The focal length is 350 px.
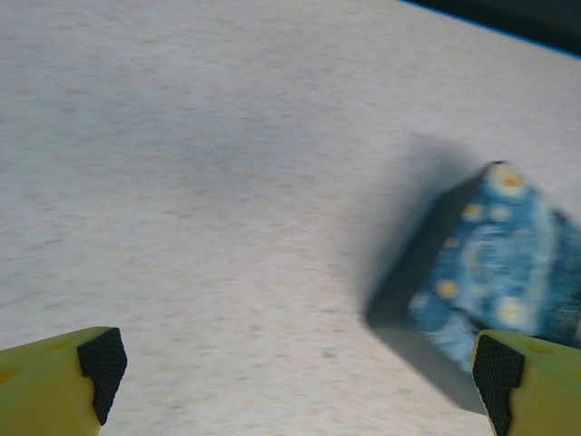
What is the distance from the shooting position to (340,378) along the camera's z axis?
0.930ft

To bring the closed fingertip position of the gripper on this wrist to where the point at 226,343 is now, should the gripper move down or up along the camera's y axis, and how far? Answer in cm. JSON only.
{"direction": "down", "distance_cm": 6.2}

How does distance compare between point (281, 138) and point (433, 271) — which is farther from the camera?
point (281, 138)

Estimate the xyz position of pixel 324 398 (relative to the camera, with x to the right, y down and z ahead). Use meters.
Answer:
(0.027, 0.142, 0.276)

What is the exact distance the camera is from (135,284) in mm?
264

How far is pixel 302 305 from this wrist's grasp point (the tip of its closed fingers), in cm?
20.4

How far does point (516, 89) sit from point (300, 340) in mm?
424

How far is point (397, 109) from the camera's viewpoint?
0.386m

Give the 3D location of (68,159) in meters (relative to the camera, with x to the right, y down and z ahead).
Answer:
(-0.177, -0.046, 0.279)

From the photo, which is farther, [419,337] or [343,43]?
[343,43]

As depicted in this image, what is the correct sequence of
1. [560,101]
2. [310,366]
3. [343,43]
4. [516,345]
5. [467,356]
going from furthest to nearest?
[560,101], [343,43], [310,366], [467,356], [516,345]

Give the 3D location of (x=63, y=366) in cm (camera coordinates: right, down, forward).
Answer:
(-4.6, 3.0, 7.1)

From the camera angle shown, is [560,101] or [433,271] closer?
[433,271]

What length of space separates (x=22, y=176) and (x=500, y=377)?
1.052 ft

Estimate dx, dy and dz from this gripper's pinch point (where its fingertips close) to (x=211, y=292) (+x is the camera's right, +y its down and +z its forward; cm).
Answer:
(-6.3, 2.5, 18.4)

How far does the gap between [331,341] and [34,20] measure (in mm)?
377

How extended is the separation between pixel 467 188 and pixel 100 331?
303mm

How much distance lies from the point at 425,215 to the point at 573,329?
14.7cm

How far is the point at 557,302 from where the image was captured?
27.0cm

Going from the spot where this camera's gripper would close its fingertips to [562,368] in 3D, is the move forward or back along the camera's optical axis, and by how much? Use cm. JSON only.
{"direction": "back", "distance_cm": 2.6}

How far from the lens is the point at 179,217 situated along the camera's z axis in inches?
11.34

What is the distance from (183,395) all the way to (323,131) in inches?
10.22

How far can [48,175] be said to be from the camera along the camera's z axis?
27.1 centimetres

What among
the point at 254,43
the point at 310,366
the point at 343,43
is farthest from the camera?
the point at 343,43

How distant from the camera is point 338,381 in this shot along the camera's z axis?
0.282 metres

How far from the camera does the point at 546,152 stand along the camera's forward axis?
17.02 inches

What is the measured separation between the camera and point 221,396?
0.257 meters
